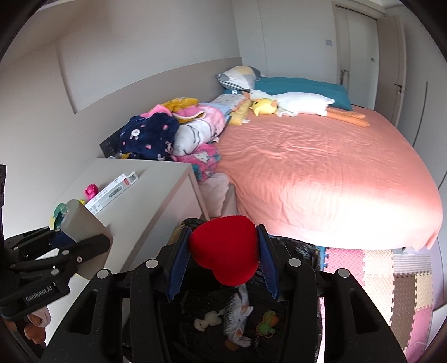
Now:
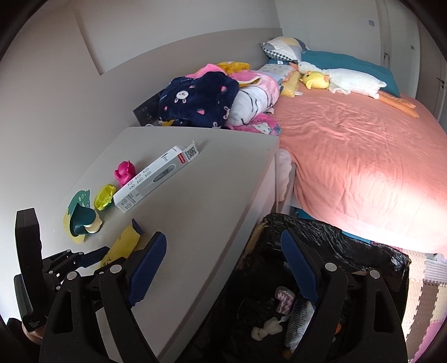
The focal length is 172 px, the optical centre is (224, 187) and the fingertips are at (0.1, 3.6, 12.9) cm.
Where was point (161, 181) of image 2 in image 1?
[114, 197]
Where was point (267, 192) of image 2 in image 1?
[184, 204]
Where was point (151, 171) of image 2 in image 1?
[107, 190]
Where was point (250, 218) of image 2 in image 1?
[168, 222]
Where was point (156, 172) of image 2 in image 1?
[110, 191]
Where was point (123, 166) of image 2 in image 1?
[90, 187]
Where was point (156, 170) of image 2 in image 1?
[110, 189]
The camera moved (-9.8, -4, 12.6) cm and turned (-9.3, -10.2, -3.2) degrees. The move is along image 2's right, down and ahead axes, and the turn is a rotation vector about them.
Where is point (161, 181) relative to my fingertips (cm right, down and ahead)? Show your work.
Same point in image 1: (114, 197)
Lens distortion: too large to triangulate
Estimated depth ~ 27.0 cm
Right of the camera ~ -10.3 cm
Down from the camera ~ -1.0 cm
Offset = (right, down, depth) - fingertips = (-10.3, -1.0, 27.0) - (0.1, 3.6, 12.9) = (-10.4, -4.6, 14.1) cm
If I closed now, would that point be between the fingertips? no
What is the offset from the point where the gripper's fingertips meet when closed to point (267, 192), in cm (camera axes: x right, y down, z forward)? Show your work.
Same point in image 1: (184, 204)
Lens distortion: small
Corrected for the turn = (184, 204) rotated by (9.3, 10.2, 3.2) degrees = (215, 175)
Shift in x = 215 - 267 = -52 px
Pixels from centre = 215 - 224 = -9 px
Depth = (focal length * move right - pixels from centre * move ahead) / shift = (172 * (-9.8) - (-9) * 12.6) / (-52) = (-1685.6 - (-113.4)) / (-52) = -1572.2 / (-52) = 30.2 cm
Right of the camera ~ 7.8 cm
Down from the camera ~ 0.9 cm
Offset = (right, down, depth) - fingertips = (7.8, 0.9, 30.2) - (0.1, 3.6, 12.9) = (7.7, -2.7, 17.3) cm
If I closed now, would that point be between the fingertips? no
